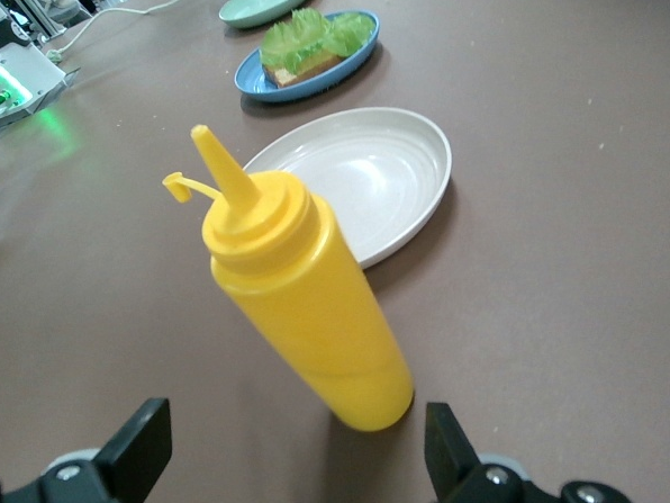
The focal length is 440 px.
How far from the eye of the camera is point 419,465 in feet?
0.696

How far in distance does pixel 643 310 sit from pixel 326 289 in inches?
7.21

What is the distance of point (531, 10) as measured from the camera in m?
0.476

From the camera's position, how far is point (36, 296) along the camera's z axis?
1.405 ft

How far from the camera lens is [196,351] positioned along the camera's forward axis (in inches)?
12.22

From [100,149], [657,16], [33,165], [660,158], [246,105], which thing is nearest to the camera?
[660,158]

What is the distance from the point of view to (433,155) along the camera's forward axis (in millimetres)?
341

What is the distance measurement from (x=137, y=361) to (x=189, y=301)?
0.059 meters

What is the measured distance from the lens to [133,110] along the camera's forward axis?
69.0 cm

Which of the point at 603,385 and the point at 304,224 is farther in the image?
the point at 603,385

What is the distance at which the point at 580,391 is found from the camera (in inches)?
8.27

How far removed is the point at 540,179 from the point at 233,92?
0.442 meters

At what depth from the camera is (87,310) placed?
0.386 meters

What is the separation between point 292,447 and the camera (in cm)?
24.0

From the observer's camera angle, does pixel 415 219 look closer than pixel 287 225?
No

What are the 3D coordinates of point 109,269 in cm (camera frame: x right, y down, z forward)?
(-21.8, 1.7, 41.7)

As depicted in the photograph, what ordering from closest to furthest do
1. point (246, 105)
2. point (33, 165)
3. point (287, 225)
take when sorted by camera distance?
point (287, 225), point (246, 105), point (33, 165)

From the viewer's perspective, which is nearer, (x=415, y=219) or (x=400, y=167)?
(x=415, y=219)

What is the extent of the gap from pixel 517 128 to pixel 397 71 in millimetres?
184

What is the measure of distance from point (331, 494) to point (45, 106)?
0.989 meters

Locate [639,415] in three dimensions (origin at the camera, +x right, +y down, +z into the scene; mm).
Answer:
(137, 74, 196)

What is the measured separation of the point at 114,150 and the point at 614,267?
2.020 ft

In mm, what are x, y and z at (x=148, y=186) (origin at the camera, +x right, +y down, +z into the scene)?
(-217, -76, 503)
